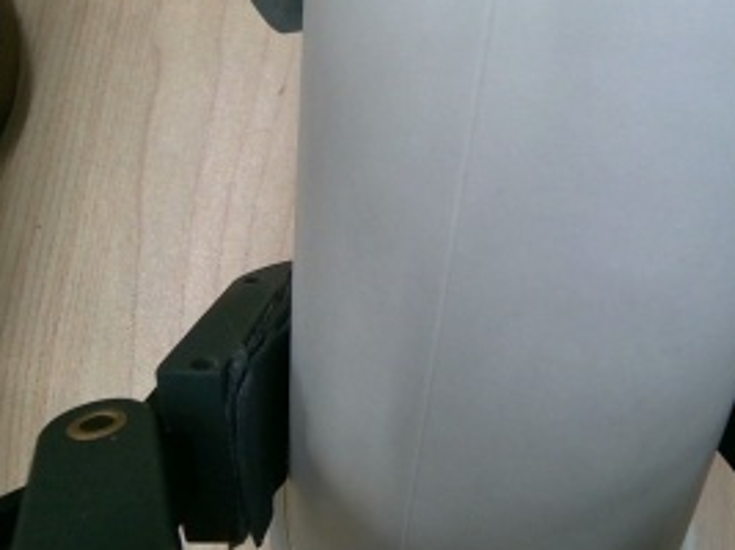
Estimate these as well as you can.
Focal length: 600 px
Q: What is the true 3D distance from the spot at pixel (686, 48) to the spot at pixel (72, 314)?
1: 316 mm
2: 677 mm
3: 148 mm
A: 3: 148 mm
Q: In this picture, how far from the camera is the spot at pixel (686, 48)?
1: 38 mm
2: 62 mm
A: 1: 38 mm
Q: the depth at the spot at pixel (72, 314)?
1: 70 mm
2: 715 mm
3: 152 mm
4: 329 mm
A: 3: 152 mm
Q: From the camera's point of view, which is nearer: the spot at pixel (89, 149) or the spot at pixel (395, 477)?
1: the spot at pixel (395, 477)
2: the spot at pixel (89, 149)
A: 1: the spot at pixel (395, 477)
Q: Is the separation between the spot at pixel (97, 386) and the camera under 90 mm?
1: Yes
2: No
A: 2: No
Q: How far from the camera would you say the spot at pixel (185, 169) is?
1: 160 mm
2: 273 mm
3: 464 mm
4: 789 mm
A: 1: 160 mm
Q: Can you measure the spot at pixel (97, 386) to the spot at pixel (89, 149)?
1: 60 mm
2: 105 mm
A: 1: 60 mm
